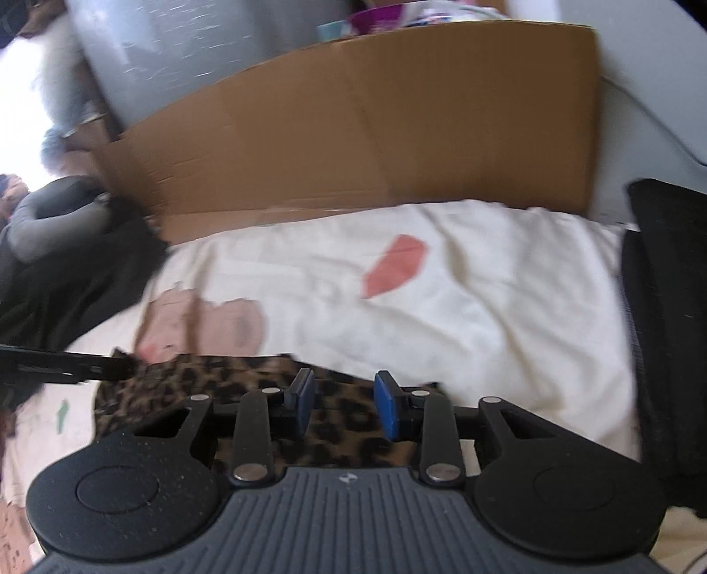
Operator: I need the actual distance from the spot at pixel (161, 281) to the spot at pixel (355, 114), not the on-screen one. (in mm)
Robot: Just about 342 mm.
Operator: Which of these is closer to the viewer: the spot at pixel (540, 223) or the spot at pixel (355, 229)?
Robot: It looks like the spot at pixel (540, 223) is nearer.
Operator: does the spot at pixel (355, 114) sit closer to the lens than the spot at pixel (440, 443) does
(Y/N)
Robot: N
